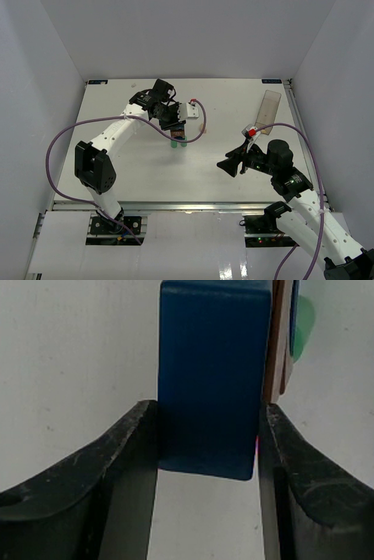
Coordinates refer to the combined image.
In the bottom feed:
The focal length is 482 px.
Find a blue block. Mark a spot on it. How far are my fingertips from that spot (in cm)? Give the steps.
Where the fingertips would meet: pixel (209, 414), depth ≈ 14.9 cm
Blue block: pixel (210, 368), depth ≈ 13.4 cm
Forward = object depth − fingertip depth = 13.4 − 14.9 = -1.5 cm
Right of the fingertips ≈ 0.1 cm
Down from the fingertips ≈ -1.4 cm
Straight-line distance = √(forward² + right² + down²) = √((-1.5)² + 0.1² + (-1.4)²) = 2.1 cm
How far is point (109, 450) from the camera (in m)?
0.102
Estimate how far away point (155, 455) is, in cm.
13.9
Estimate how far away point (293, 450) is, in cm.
10.2
